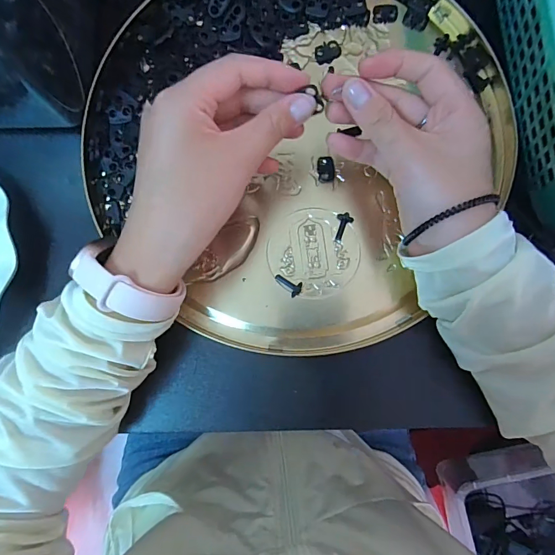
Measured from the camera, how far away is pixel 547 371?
0.699 feet

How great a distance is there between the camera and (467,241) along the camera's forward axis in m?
0.207

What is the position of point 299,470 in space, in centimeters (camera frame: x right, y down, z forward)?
(2.0, 17.4, 36.0)

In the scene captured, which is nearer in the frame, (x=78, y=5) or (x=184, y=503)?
(x=78, y=5)

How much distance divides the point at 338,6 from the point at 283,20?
42mm

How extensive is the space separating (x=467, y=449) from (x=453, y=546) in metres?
0.433

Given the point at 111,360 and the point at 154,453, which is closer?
the point at 111,360

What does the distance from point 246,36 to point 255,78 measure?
10.1cm

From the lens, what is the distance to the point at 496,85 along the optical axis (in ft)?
0.954

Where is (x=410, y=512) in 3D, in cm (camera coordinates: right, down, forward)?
(9.7, 17.2, 29.4)

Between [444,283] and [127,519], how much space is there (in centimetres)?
37.4

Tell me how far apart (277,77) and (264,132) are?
3.4 centimetres

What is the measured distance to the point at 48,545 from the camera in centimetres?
24.9

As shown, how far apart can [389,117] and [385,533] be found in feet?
0.866

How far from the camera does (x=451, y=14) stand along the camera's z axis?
29.9 centimetres

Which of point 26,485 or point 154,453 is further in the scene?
point 154,453

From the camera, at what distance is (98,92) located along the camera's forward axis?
0.955ft

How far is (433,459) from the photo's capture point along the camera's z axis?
0.661 metres

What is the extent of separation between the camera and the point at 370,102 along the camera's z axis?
0.225 meters

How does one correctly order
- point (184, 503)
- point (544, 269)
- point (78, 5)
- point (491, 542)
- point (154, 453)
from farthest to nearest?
point (491, 542)
point (154, 453)
point (184, 503)
point (78, 5)
point (544, 269)

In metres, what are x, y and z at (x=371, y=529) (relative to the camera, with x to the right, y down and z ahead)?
(0.065, 0.176, 0.280)

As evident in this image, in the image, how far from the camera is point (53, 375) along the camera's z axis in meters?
0.208

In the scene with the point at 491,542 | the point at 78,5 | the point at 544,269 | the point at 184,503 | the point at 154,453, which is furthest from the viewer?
the point at 491,542
